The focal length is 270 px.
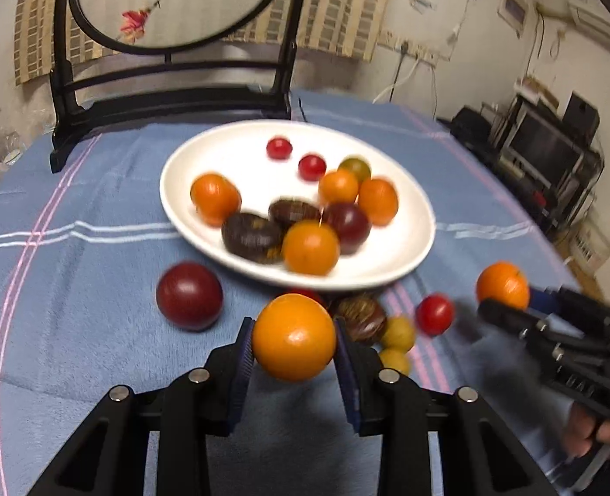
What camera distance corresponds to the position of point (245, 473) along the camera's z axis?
101mm

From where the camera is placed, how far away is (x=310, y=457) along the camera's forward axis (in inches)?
4.52

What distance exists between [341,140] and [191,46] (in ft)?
0.815

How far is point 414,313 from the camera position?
19.8 cm

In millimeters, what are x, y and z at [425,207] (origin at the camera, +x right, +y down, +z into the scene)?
(122, -42, 251)

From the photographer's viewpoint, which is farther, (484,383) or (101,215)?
(101,215)

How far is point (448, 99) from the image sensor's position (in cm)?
111.7

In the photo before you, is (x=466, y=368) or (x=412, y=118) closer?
(x=466, y=368)

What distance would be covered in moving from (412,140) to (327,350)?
1.695ft

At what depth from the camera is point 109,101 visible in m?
0.271

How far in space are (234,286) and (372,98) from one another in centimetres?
119.6

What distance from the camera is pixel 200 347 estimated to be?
0.148 m

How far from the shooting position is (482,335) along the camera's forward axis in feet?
0.637

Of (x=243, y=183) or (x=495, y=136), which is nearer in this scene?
(x=243, y=183)

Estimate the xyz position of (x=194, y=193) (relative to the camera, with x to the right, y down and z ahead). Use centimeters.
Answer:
(-8.2, -4.2, 18.7)

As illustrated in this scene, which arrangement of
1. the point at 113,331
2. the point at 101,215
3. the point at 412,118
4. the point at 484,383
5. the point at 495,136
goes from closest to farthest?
1. the point at 113,331
2. the point at 484,383
3. the point at 101,215
4. the point at 412,118
5. the point at 495,136

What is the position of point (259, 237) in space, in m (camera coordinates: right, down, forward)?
(-0.030, -0.007, 0.174)

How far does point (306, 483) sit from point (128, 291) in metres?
0.169

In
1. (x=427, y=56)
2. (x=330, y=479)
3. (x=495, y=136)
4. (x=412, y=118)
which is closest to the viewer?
(x=330, y=479)

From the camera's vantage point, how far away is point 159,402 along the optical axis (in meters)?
0.064

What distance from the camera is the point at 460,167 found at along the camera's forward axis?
44.9 centimetres

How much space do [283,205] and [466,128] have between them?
1.231 meters

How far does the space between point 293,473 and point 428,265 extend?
0.209 metres
